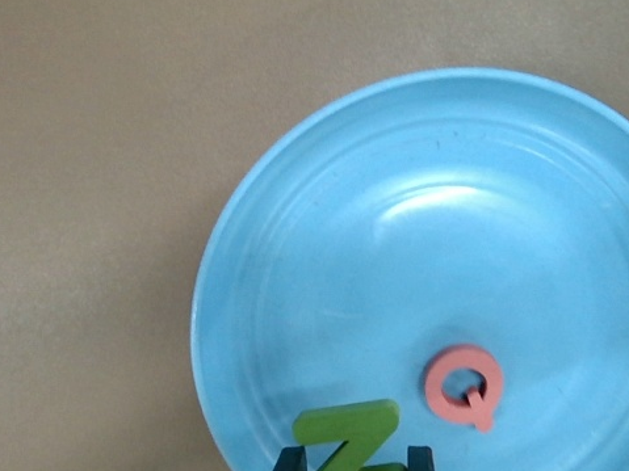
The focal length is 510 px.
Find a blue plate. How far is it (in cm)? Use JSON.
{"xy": [483, 207], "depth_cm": 19.9}
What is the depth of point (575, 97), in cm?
16.8
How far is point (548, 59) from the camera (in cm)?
19.2
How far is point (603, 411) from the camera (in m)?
0.214
